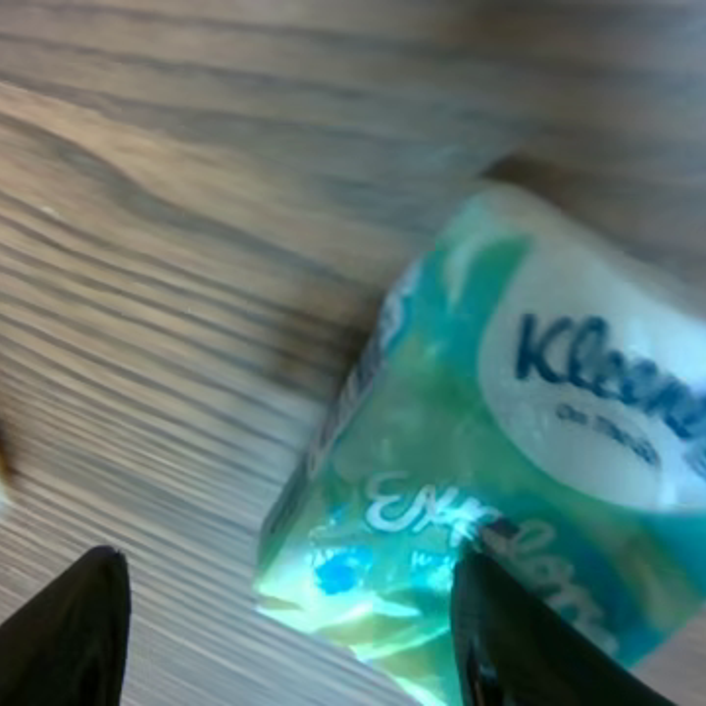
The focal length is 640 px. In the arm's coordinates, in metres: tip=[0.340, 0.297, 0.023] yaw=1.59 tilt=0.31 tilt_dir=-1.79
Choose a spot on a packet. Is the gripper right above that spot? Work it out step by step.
Packet: at (573, 430)
Spot straight below the gripper: (306, 576)
Offset right in the image: about 0.035 m
Offset up in the image: about 0.028 m
Image right, in the arm's axes = (cos(yaw), sin(yaw)) = (cos(1.59), sin(1.59)) = (-0.019, 1.000)
Image up, in the arm's axes = (-sin(yaw), cos(yaw)) = (-1.000, -0.019)
Move = offset right * image right + offset up * image up = 0.035 * (-0.019, 1.000) + 0.028 * (-1.000, -0.019) = (-0.029, 0.034) m
New position = tip + move = (0.340, 0.297) + (-0.029, 0.034) = (0.311, 0.331) m
Length of the move = sqrt((-0.029)^2 + 0.034^2) = 0.045 m
Lined up (within 0.02 m)? 0.045 >= 0.02, so no
